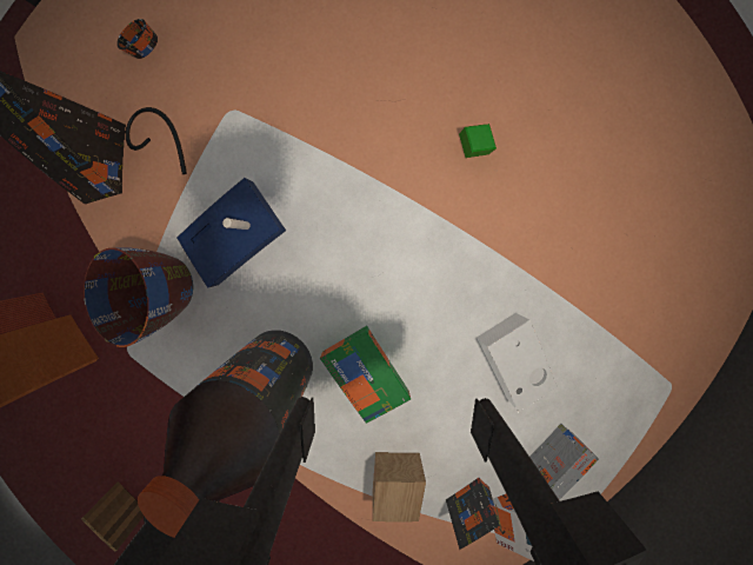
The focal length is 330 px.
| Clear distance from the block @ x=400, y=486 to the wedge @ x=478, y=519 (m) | 0.044 |
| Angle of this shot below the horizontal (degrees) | 84 |
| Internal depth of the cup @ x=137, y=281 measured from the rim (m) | 0.090 |
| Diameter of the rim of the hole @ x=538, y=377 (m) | 0.020 |
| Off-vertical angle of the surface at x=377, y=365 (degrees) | 90 |
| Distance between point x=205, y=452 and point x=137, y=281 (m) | 0.238 |
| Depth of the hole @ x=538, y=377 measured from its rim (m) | 0.006 |
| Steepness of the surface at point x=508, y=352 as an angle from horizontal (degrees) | 1 |
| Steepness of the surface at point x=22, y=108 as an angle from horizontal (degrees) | 66 |
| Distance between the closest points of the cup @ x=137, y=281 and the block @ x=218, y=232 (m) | 0.014 |
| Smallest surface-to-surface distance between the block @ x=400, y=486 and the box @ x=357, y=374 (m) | 0.050 |
